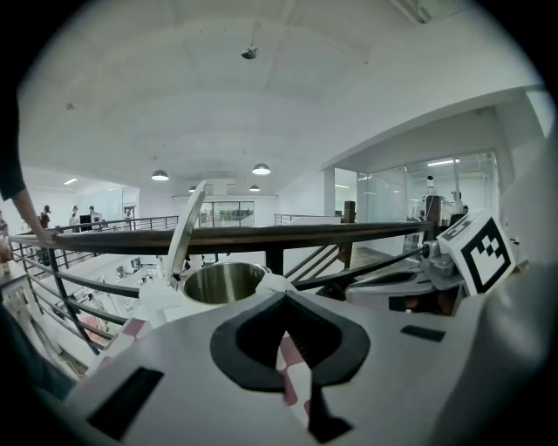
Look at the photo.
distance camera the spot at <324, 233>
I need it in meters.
I'd estimate 0.452 meters.
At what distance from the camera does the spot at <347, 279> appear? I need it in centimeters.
53.1 centimeters or so.
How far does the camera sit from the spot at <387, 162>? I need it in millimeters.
2476 millimeters, roughly.
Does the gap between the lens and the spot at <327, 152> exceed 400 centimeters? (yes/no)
No.
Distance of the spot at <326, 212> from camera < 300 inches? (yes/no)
Yes.
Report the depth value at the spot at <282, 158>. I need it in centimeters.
It's 445.1 centimeters away.
